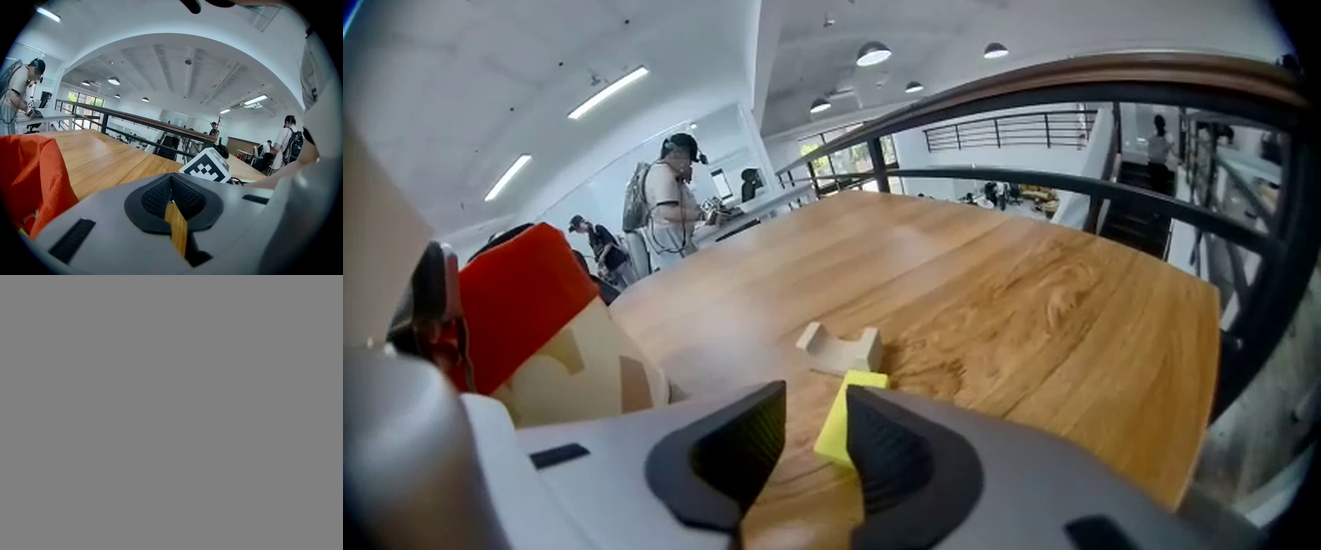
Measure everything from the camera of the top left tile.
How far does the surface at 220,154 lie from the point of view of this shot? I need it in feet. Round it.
Around 4 feet
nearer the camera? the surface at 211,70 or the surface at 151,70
The surface at 211,70
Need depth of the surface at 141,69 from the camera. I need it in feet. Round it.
Around 11 feet
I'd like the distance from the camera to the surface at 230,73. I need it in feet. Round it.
Around 7 feet
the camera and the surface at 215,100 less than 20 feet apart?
Yes
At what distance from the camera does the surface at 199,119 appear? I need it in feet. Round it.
Around 18 feet
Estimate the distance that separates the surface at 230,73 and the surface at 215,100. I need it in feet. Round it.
Around 9 feet
